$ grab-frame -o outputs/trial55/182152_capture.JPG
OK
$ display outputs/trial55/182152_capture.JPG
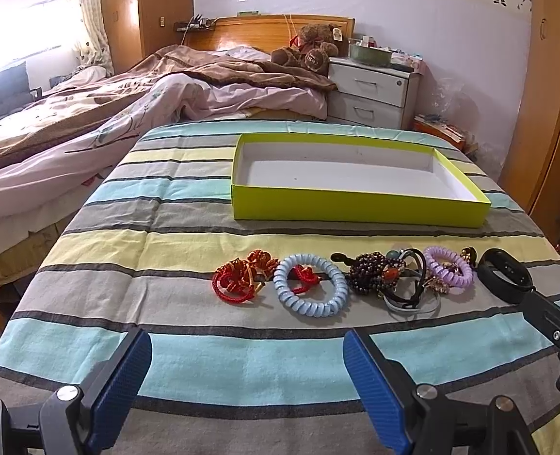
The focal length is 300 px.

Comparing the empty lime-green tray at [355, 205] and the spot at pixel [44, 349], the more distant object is the empty lime-green tray at [355, 205].
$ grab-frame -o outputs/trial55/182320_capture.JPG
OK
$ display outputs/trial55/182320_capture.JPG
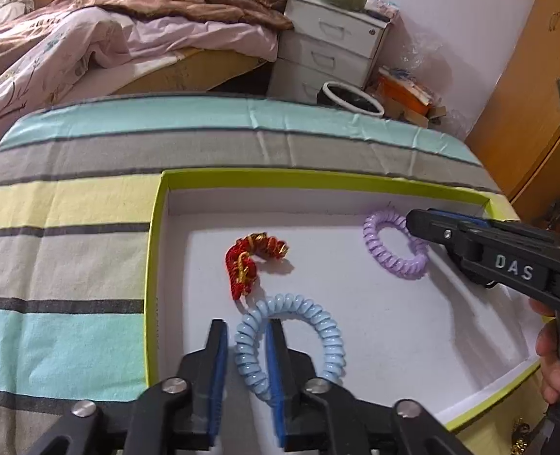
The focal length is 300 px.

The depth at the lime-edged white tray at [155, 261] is 0.12 metres.
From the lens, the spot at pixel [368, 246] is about 0.19 metres away.
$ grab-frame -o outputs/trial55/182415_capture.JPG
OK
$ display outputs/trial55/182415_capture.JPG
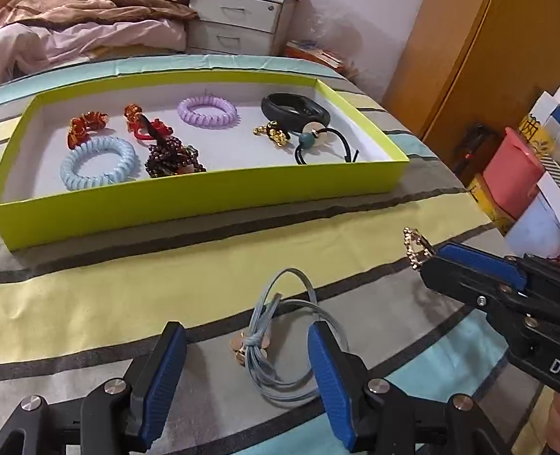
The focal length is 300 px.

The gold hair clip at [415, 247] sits 0.16 metres from the camera.
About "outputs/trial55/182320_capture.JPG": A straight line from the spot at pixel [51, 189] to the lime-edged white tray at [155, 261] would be 0.12 metres long.
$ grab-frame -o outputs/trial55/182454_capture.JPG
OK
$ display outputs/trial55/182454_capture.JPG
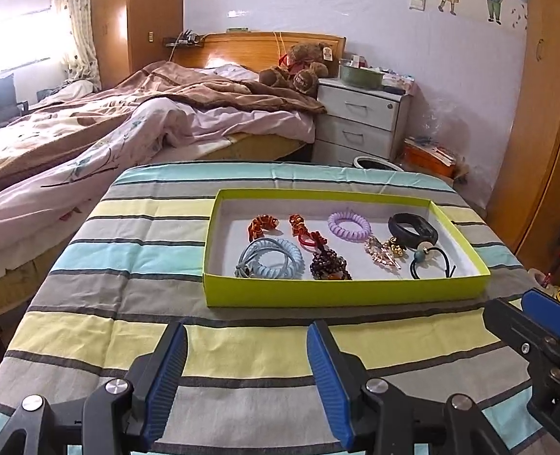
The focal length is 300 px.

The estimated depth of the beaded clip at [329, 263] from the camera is 0.26 metres.
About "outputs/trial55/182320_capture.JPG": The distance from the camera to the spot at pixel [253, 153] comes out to 0.23 metres.
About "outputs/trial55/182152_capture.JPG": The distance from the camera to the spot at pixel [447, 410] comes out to 0.06 metres.
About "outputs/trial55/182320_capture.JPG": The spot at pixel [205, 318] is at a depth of 0.13 metres.
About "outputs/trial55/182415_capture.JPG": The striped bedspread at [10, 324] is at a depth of 0.09 metres.
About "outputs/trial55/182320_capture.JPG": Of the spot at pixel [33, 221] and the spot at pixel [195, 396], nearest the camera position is the spot at pixel [195, 396].
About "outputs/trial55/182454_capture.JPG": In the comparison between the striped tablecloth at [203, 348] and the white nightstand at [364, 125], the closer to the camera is the striped tablecloth.
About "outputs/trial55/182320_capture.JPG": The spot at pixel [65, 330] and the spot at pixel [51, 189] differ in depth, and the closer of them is the spot at pixel [65, 330].
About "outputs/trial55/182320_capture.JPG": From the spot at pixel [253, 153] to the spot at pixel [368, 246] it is 0.11 metres.
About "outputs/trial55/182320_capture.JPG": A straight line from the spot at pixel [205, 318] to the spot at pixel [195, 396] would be 0.07 metres long.
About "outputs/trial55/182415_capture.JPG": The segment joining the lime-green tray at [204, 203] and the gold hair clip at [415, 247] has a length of 0.12 metres.
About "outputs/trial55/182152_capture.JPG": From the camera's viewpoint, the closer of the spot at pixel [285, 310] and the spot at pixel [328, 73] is the spot at pixel [285, 310].
